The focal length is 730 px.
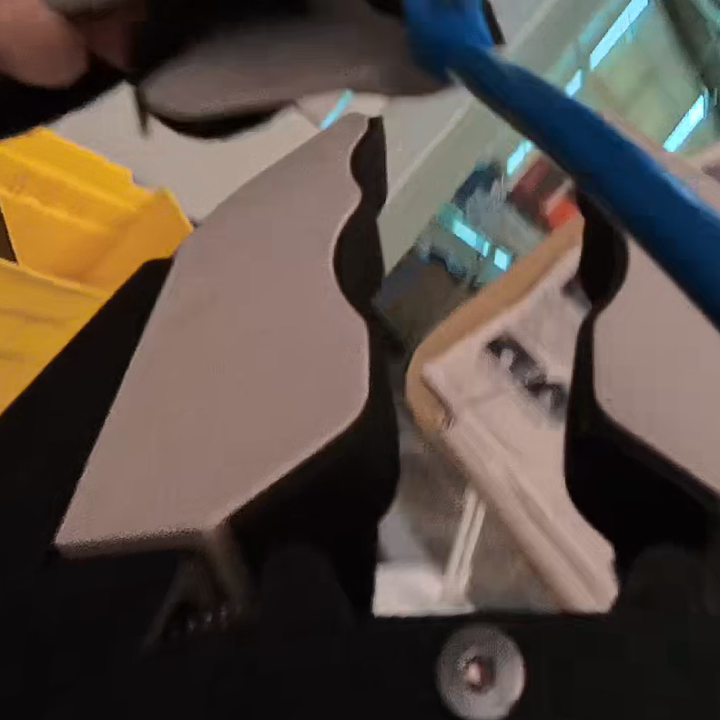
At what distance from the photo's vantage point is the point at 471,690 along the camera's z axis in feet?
0.195

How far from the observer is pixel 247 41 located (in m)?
0.152

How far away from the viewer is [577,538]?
0.441m

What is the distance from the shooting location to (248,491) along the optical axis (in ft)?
0.243

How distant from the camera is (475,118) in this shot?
369.1 cm
